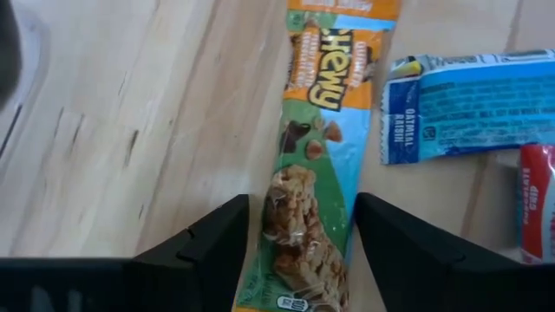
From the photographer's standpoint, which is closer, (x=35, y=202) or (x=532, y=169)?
(x=532, y=169)

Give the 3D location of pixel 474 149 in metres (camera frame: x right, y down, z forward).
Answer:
(0.070, -0.003, 0.099)

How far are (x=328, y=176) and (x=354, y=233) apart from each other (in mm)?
26

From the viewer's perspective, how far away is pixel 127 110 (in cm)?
12.2

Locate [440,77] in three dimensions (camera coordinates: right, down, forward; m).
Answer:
(0.058, -0.029, 0.100)

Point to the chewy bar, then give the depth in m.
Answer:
[316, 173], 0.103 m

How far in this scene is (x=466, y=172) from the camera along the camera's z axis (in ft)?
0.354

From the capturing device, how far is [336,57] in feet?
0.368

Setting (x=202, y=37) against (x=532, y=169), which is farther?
(x=202, y=37)

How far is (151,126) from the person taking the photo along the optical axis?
12.0 centimetres

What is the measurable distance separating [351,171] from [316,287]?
4.3 cm

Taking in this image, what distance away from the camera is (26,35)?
0.129 metres

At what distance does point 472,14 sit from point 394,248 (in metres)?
0.102

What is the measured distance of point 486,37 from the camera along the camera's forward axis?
112 mm

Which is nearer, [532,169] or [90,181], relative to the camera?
[532,169]

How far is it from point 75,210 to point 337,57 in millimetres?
128

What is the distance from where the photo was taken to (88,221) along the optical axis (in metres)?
0.119

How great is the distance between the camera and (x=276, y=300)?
100mm
